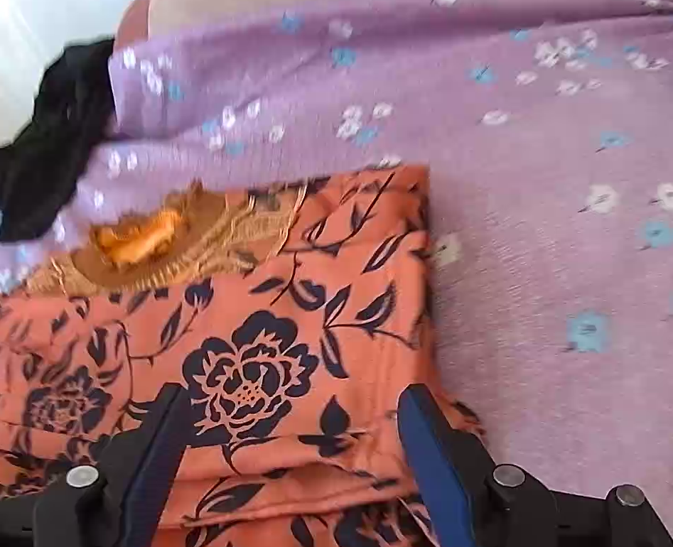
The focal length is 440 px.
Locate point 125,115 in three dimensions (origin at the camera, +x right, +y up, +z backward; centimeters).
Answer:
(-27.5, 21.2, -50.3)

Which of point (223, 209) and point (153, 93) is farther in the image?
point (153, 93)

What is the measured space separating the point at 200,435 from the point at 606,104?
37.6 centimetres

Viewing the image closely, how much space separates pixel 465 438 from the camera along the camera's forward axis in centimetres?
9.2

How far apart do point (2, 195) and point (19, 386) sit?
386 millimetres

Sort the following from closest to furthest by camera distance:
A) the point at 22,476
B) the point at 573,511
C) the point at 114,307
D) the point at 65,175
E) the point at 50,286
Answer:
the point at 573,511
the point at 22,476
the point at 114,307
the point at 50,286
the point at 65,175

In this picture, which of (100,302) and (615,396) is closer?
(615,396)

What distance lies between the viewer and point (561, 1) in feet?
1.130

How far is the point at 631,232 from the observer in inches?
8.27

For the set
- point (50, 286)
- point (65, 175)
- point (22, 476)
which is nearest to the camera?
point (22, 476)

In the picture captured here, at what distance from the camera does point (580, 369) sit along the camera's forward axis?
0.570ft

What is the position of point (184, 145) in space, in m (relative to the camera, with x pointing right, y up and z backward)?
(-0.163, 0.140, -0.440)

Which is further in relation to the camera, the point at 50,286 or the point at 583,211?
the point at 50,286

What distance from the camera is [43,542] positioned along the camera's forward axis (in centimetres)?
4.9

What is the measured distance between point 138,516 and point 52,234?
1.559 ft

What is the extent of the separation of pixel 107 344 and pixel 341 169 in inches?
8.38

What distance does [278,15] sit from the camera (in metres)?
0.407

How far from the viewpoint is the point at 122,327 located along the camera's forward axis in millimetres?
258

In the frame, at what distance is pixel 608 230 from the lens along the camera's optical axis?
218mm

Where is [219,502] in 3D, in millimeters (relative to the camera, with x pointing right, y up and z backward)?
(-48, -100, -165)

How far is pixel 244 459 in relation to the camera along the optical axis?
0.562 ft

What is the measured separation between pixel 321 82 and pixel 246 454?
37.7 cm

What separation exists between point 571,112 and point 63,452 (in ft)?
1.393
